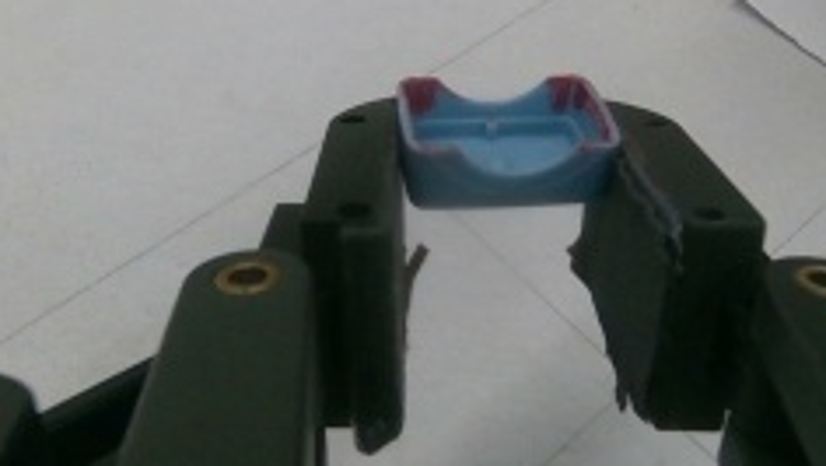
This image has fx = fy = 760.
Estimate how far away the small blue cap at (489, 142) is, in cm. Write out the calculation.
Physical span: about 3.0 cm
Edges: (405, 144), (622, 139)
Apparent span = sqrt((622 - 405)^2 + (144 - 139)^2) = 217 px
Distance = focal length * physical span / apparent span = 760 * 3.0 / 217 = 10.5 cm
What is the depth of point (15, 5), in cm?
21.6
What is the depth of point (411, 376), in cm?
15.0
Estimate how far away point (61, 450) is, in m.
0.07
